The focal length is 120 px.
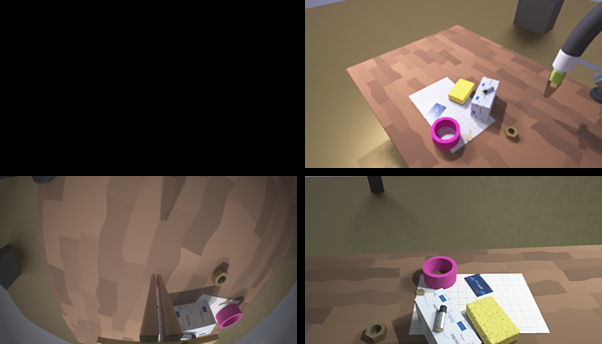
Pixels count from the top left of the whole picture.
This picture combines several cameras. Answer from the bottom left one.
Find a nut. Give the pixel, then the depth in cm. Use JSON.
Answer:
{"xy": [218, 274], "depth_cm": 22.7}

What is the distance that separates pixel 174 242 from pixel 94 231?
152 mm

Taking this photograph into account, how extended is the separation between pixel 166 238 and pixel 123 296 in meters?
0.182

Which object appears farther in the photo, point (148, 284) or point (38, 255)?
point (38, 255)

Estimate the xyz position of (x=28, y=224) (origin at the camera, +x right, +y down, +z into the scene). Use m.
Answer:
(-1.350, -0.399, 0.740)

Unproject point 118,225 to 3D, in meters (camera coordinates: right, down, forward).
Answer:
(-0.054, -0.061, 0.192)

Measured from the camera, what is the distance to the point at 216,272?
23.7 cm

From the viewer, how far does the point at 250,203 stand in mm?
157

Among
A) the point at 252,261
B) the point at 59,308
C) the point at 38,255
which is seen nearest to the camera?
the point at 252,261

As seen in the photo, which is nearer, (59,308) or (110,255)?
(110,255)

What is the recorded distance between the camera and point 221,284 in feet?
0.786

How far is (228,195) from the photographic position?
15.6cm

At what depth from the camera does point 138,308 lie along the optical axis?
12.16 inches

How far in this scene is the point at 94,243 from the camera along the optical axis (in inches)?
8.20

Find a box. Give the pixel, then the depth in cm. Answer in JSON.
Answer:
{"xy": [194, 318], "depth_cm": 25.3}

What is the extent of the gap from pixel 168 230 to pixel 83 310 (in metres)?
0.374

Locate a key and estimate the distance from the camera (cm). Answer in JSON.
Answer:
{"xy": [225, 302], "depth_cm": 30.5}

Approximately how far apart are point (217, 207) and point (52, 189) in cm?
32.5

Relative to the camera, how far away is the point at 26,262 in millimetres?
996

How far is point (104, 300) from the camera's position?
295mm

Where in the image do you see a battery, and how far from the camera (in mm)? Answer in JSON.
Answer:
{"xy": [189, 336], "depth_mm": 230}
